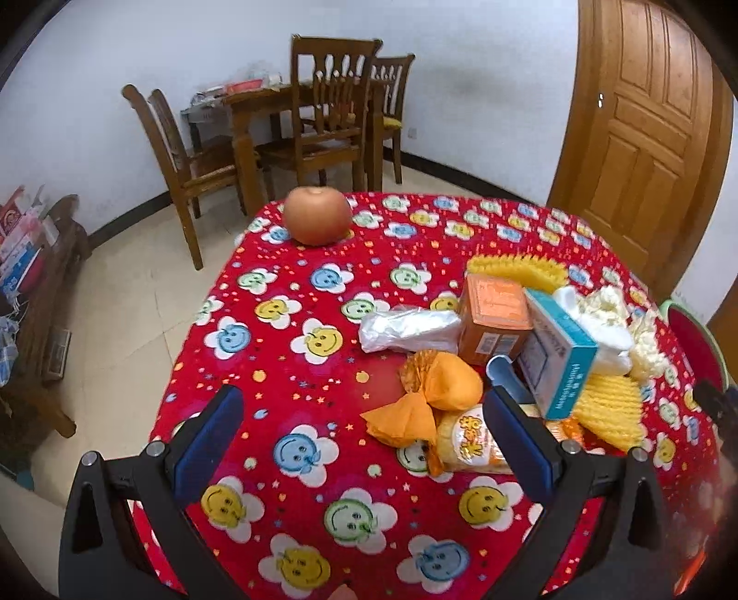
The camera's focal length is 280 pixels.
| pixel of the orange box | (x=496, y=318) |
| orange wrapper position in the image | (x=433, y=393) |
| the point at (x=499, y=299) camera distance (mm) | 178 |
